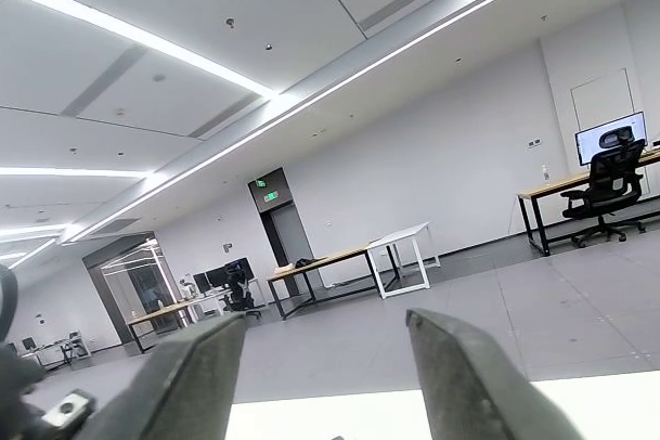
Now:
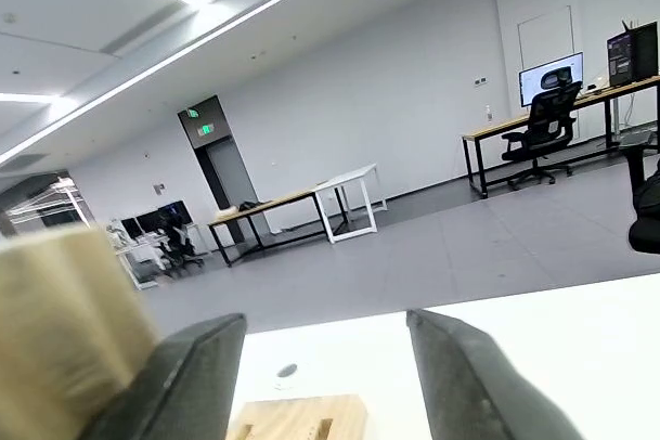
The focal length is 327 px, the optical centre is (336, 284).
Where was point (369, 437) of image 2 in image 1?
out of view
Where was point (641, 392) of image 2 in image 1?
out of view
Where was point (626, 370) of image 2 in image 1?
out of view
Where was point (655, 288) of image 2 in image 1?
out of view
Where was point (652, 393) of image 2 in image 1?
out of view
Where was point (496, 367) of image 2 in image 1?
on the gripper
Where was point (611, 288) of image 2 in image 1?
out of view
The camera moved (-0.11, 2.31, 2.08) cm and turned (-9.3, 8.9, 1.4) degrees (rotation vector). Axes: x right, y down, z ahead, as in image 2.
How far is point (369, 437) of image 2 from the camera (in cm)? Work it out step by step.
Same point in image 1: out of view, so can't triangulate
Estimated depth ≈ 30.7 cm
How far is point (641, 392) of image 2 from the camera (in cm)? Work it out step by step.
Same point in image 1: out of view, so can't triangulate
Estimated depth ≈ 26.3 cm
